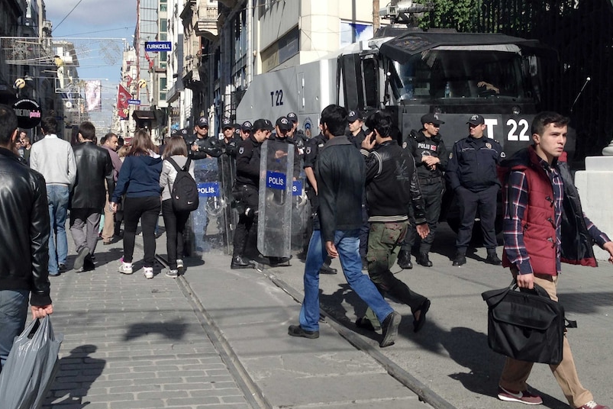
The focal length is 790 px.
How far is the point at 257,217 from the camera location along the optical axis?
10.5 m

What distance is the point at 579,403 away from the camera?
465 centimetres

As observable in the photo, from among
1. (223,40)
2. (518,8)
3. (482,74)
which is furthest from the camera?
(223,40)

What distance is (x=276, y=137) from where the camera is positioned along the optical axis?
1050 centimetres

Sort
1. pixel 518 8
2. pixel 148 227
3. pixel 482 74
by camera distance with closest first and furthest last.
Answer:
pixel 148 227 < pixel 482 74 < pixel 518 8

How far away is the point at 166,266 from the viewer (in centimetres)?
1072

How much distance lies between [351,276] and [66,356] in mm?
2328

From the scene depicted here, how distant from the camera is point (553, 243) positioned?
4877 mm

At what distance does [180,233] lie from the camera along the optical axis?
10.2 meters

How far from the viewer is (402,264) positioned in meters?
10.3

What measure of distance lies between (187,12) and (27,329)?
52899 mm

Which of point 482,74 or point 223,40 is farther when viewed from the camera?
point 223,40

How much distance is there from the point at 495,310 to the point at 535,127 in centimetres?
115

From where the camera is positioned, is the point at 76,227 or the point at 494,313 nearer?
the point at 494,313

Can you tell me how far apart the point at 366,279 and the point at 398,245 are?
21.5 inches

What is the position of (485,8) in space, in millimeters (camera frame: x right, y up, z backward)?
(3567, 3926, -15750)

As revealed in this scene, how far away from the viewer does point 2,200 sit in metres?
4.10

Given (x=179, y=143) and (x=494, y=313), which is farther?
(x=179, y=143)

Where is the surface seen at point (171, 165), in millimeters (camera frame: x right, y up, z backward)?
(-1671, 486, -9712)

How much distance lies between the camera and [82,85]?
68338 mm

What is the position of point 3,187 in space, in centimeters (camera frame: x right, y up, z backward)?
(-159, 9, -411)

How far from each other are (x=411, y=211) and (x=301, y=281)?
5.74 feet

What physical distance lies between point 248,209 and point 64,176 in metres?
2.37
